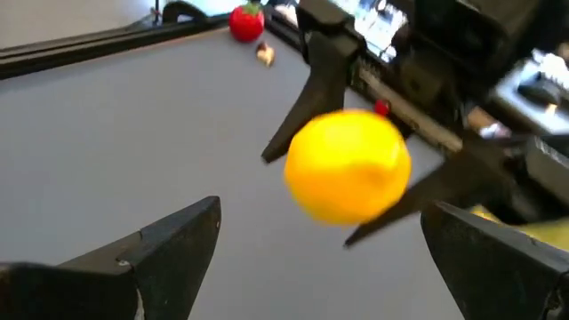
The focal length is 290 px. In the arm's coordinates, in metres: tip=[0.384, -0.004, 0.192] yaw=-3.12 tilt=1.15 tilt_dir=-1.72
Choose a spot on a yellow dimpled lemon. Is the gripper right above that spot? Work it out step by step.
Yellow dimpled lemon: pixel (348, 159)
Going straight down, the gripper lands: below the picture
Gap right in the picture ≈ 0.015 m
Gap up in the picture ≈ 0.027 m
Picture right, in the arm's axes = (cos(yaw), sin(yaw)) = (cos(-3.12), sin(-3.12)) = (-1.000, -0.022)
Picture up, in the arm's axes = (-sin(yaw), cos(yaw)) = (0.022, -1.000)
Move = gap right × picture right + gap up × picture up = 0.015 × (-1.000, -0.022) + 0.027 × (0.022, -1.000) = (-0.014, -0.027) m
New position = tip + move = (0.384, -0.004) + (-0.014, -0.027) = (0.370, -0.031) m
Distance to move = √((-0.014)² + (-0.027)²) = 0.030 m
Lined up (within 0.02 m)? 0.030 ≥ 0.02, so no
